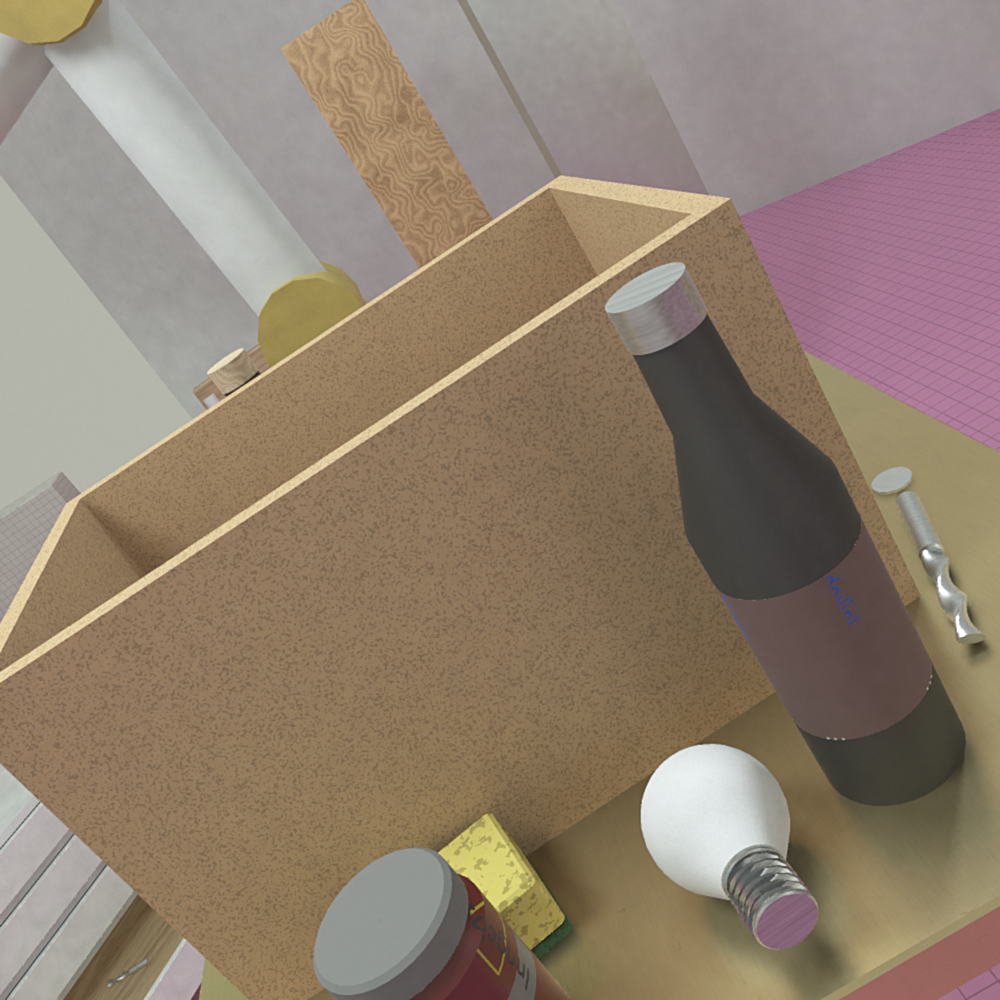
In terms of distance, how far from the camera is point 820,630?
370 millimetres

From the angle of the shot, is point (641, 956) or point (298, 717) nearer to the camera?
point (641, 956)

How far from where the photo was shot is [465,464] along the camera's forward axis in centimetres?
42.6

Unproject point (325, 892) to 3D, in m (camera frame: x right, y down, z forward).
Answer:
(-0.082, 0.185, 0.482)

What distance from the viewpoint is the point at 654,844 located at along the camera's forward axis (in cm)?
40.2

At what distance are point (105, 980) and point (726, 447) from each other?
202.2cm

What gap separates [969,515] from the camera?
1.725 ft

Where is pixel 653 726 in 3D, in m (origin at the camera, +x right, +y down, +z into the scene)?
(0.074, 0.109, 0.490)

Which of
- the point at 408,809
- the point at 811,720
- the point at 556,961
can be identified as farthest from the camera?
the point at 408,809

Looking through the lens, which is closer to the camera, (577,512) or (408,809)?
(577,512)

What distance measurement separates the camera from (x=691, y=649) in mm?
480

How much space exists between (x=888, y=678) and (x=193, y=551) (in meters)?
0.277

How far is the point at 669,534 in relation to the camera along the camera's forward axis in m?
0.457

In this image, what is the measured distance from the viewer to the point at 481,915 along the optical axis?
1.170ft

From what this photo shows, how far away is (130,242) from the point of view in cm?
532.1

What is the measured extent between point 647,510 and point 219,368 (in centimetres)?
36.1

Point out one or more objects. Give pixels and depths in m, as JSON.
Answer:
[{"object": "bottle", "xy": [791, 558], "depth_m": 0.356}]

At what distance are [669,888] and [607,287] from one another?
25.5cm
